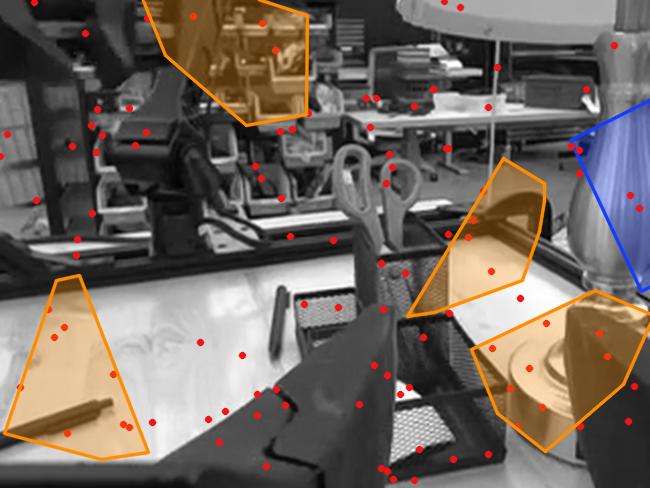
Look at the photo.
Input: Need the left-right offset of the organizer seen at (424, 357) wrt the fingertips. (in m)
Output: 0.005 metres to the left
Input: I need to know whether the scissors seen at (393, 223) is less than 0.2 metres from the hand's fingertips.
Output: nope
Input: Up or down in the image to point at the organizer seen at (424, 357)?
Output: down
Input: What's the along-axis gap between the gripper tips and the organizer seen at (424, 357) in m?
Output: around 0.312 metres
